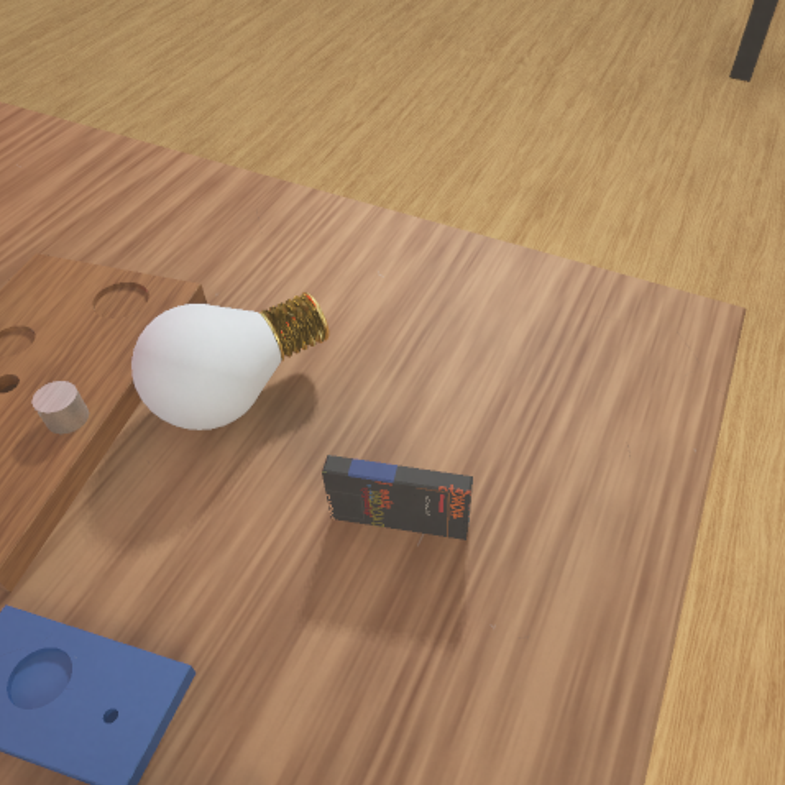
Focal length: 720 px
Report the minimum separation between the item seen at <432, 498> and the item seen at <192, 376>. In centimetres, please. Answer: approx. 5.4 cm
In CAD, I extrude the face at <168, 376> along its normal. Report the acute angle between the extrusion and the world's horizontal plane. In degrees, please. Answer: approx. 38°
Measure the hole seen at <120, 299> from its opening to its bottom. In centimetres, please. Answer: approx. 0.3 cm
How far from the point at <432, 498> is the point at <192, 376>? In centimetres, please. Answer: approx. 11.1 cm
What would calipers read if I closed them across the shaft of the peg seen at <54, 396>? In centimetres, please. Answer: approx. 1.8 cm
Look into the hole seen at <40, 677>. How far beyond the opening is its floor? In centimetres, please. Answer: approx. 0.3 cm
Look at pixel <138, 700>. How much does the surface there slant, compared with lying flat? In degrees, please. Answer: approx. 0°
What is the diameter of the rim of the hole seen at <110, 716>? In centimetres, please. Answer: approx. 0.5 cm
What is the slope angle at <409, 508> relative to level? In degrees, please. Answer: approx. 90°
